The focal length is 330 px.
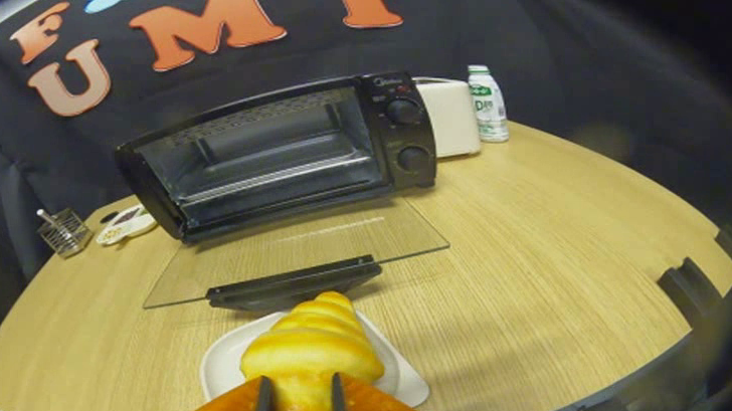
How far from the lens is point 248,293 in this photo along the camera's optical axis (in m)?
0.244

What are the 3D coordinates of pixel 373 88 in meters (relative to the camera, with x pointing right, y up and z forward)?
(0.014, 0.147, 0.341)

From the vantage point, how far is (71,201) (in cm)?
82.0

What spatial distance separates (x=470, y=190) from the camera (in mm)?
424

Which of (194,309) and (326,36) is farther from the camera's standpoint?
(326,36)

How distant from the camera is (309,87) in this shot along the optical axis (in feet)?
1.090

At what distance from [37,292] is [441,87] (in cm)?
82.8

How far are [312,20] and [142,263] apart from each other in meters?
0.780

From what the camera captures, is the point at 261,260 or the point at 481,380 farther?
the point at 261,260

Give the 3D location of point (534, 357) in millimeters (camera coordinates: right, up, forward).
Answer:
(127, -112, 187)

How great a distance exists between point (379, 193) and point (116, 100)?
85.4cm

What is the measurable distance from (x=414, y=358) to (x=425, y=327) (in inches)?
1.24

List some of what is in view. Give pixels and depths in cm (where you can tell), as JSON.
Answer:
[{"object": "white plate", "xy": [407, 380], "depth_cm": 18.6}, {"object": "wooden table", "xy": [553, 229], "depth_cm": 31.8}, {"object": "door handle", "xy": [292, 282], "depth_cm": 24.6}, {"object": "croissant", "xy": [312, 352], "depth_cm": 13.6}, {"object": "toaster oven", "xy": [277, 154]}]

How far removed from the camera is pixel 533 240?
30.6cm

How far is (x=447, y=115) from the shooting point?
0.483 metres

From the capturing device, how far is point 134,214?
1.892 ft

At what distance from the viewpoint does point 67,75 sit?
0.598 meters

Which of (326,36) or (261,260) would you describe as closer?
(261,260)
